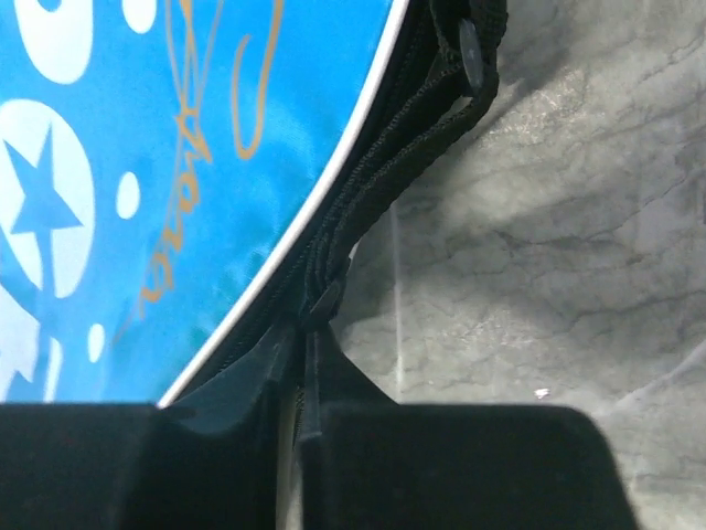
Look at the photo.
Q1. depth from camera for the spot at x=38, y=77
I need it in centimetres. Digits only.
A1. 19.5

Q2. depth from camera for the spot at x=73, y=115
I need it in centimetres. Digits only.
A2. 18.9

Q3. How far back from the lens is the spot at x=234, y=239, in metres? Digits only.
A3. 0.148

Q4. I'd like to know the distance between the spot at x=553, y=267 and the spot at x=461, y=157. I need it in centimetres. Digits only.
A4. 3.8

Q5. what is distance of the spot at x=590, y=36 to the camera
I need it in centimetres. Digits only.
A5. 10.5

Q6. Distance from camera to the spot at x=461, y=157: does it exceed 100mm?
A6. Yes

